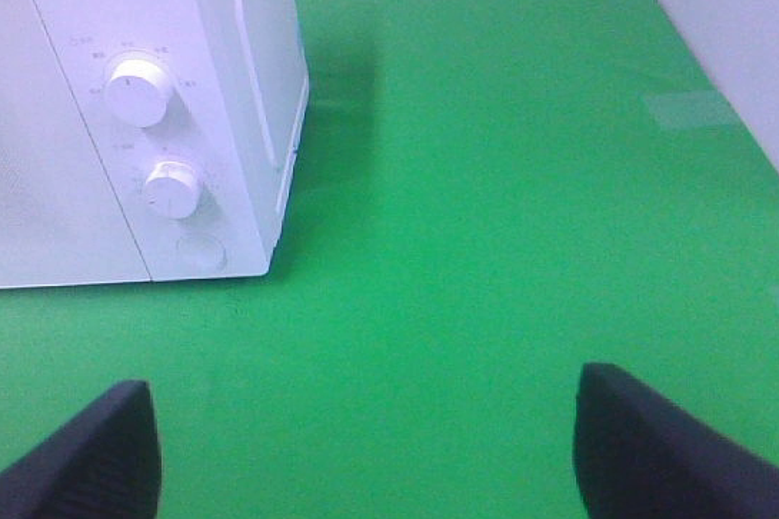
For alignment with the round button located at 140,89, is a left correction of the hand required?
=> Yep
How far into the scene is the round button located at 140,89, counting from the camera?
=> 42.0 centimeters
